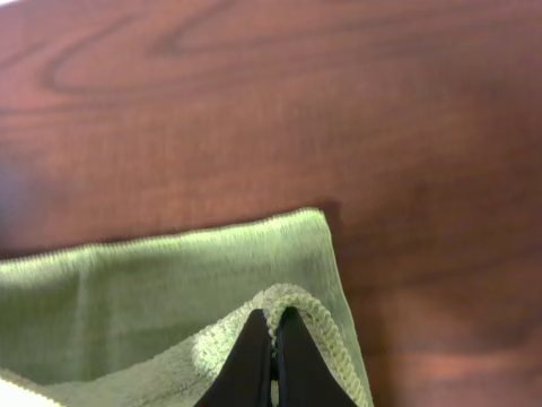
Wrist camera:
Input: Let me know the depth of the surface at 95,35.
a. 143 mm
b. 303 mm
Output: b
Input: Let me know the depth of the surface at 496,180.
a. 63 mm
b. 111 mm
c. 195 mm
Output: c
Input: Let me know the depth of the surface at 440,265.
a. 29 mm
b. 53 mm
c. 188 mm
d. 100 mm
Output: c
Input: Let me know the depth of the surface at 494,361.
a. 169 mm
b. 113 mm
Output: a
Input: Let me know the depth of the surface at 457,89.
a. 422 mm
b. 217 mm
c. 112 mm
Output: b
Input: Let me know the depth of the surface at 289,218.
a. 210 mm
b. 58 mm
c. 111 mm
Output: a
